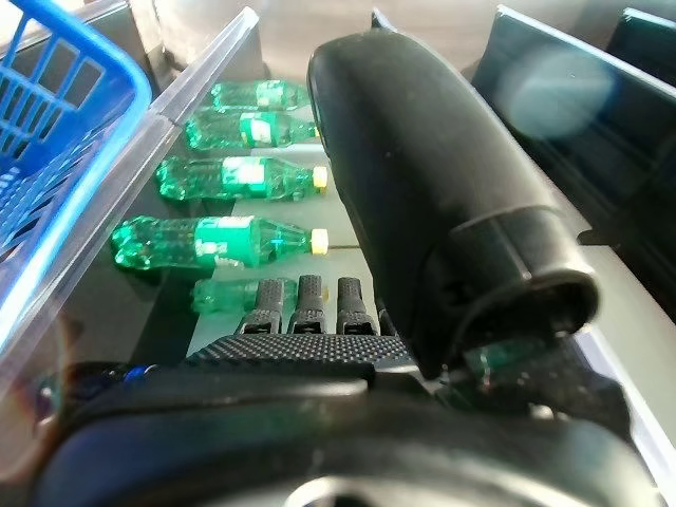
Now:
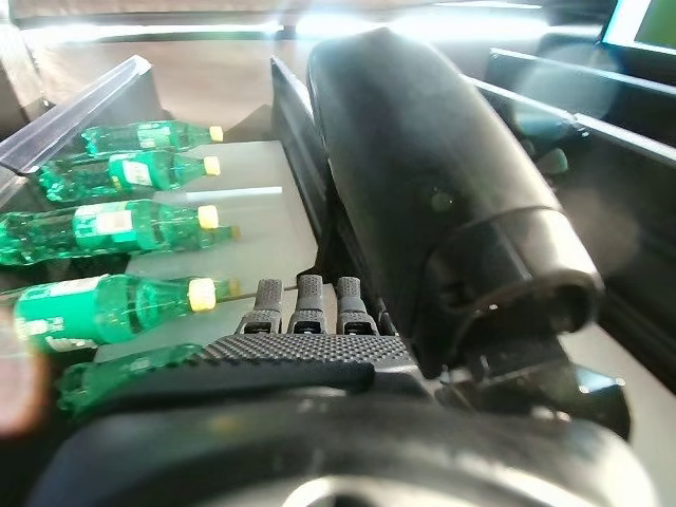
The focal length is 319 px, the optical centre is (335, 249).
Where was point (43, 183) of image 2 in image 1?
[188, 133]
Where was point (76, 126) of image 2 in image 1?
[208, 82]
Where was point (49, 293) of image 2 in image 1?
[217, 224]
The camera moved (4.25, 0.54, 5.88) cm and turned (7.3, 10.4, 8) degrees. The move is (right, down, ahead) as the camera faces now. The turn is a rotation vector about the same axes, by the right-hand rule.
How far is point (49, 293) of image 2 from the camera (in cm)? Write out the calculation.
Same point in image 1: (217, 224)
Lens distortion: small
Without the rotation = (217, 224) rotated by (-7.3, -10.4, -8) degrees = (146, 287)
Parallax in x = 146 − 49 = 97 px
Pixels from centre = 146 − 335 = -189 px
Depth = (focal length × move right − pixels from centre × move ahead) / parallax = (319 × 4.25 − (-189) × 5.88) / 97 = (1355.75 − (-1111.32)) / 97 = 2467.07 / 97 = 25.4 cm
